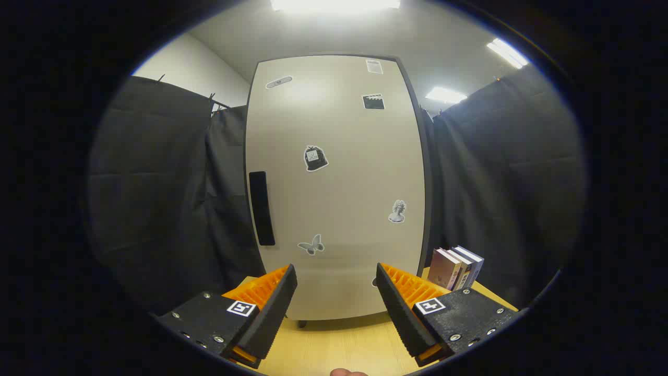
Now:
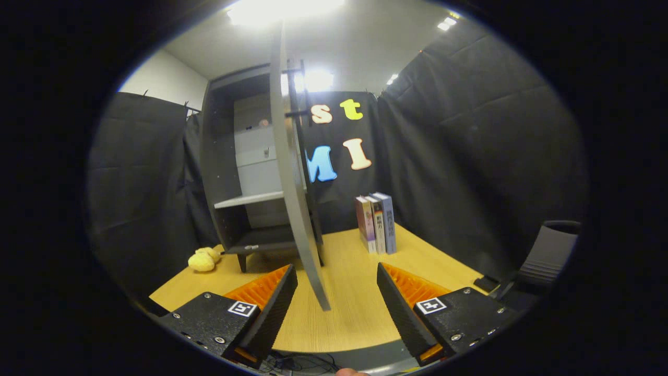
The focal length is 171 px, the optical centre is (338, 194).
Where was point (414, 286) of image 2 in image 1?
on the gripper
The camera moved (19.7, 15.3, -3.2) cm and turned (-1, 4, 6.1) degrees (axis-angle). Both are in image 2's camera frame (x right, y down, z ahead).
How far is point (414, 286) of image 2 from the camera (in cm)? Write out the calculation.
Match in image 1: it moves with the camera, so can't triangulate
Depth by eye ≈ 9.6 cm
